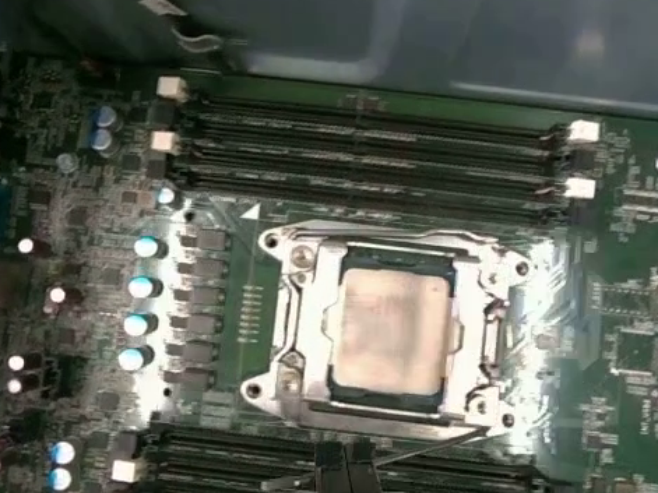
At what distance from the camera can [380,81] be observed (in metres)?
0.212

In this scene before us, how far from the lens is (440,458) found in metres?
0.201

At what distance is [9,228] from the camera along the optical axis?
0.674 feet

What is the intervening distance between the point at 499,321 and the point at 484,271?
19 mm

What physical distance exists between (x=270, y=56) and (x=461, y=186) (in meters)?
0.086

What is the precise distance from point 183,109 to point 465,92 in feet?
0.345

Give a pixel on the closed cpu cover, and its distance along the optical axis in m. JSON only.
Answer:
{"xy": [489, 323], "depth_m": 0.202}

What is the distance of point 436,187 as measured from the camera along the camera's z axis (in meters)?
0.210

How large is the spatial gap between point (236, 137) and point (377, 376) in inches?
4.01

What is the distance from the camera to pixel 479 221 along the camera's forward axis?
209mm

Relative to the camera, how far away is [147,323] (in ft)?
0.647

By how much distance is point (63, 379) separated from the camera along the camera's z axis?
7.93 inches

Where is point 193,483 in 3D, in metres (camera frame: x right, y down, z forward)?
(-0.049, 0.086, 0.197)

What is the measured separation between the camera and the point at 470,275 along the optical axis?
202 mm

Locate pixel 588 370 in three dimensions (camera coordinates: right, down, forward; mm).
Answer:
(96, 46, 207)
